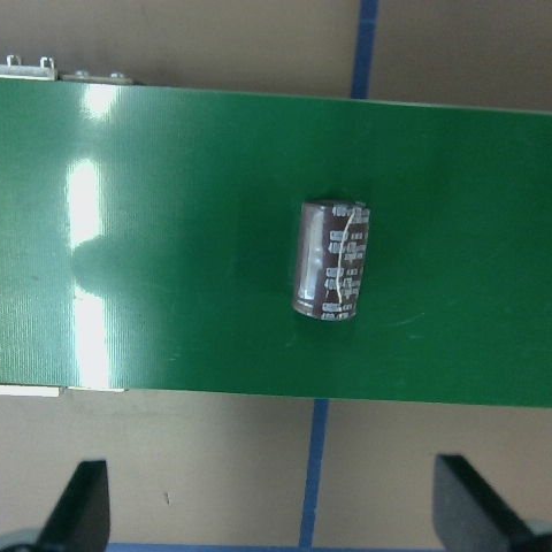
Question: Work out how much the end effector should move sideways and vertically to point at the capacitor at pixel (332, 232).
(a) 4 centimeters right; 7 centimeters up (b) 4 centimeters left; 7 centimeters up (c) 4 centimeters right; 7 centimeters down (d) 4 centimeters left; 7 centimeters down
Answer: (a)

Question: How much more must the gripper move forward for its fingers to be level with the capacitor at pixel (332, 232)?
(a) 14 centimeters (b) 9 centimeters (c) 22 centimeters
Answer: (b)

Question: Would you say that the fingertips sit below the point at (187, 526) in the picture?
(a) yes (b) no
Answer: (b)

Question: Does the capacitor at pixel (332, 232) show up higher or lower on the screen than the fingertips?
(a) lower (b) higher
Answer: (b)

